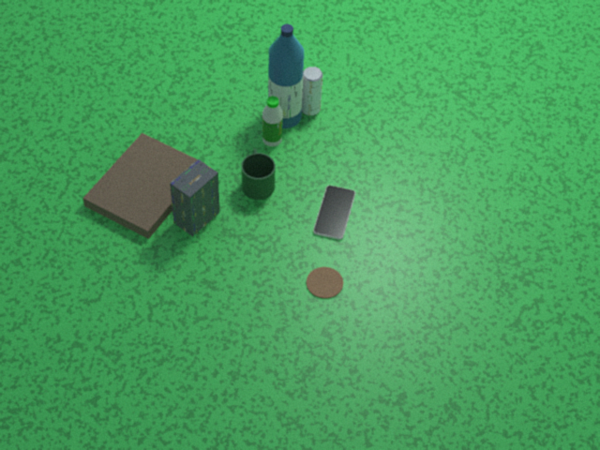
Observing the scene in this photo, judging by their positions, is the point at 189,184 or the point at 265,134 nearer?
the point at 189,184

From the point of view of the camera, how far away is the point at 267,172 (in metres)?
2.82

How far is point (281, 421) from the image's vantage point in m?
2.43

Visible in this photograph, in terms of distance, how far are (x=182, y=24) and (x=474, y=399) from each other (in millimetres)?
1363

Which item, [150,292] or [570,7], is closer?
[150,292]

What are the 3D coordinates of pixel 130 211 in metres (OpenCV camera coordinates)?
(-0.407, -0.033, 2.715)

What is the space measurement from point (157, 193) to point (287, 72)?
0.43 m

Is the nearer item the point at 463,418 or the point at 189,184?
the point at 463,418

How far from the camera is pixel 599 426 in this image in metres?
2.45

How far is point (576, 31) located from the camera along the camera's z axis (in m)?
3.19

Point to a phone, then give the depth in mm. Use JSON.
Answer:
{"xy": [334, 212], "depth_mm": 2764}

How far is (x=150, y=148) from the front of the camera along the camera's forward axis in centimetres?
283.6

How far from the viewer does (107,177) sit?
277.6cm

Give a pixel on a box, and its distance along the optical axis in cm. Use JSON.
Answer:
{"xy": [195, 197], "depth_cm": 261.6}

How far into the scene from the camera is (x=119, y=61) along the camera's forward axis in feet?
10.05

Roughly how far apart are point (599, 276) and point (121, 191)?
3.825 feet

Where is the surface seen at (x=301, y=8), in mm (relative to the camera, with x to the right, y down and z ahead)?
(4, -614, 3210)

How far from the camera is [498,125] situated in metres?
2.97

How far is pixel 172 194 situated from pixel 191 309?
0.28 m
